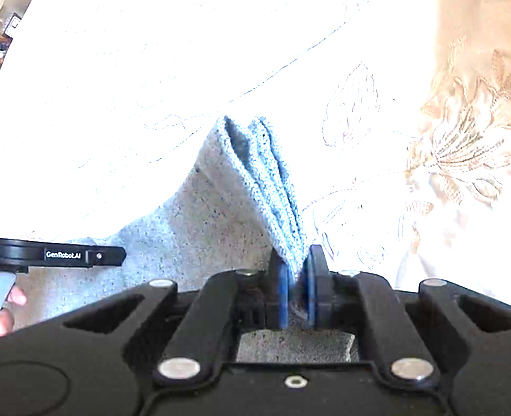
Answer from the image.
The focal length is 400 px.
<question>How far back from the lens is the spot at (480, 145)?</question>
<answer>The camera sees the spot at (480, 145) at a depth of 17 cm.</answer>
